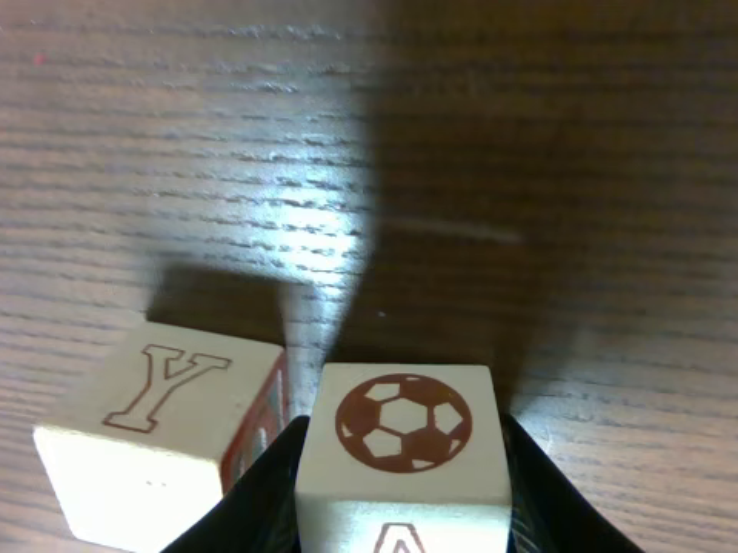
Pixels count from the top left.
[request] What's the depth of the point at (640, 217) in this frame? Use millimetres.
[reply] 72 mm
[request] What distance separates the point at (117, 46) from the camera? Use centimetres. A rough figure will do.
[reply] 8 cm
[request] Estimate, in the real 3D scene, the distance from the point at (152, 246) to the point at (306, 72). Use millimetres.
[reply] 44 mm
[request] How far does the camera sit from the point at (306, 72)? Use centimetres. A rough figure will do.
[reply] 7 cm
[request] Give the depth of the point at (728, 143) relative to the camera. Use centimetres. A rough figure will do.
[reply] 6 cm
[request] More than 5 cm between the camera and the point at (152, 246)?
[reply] yes
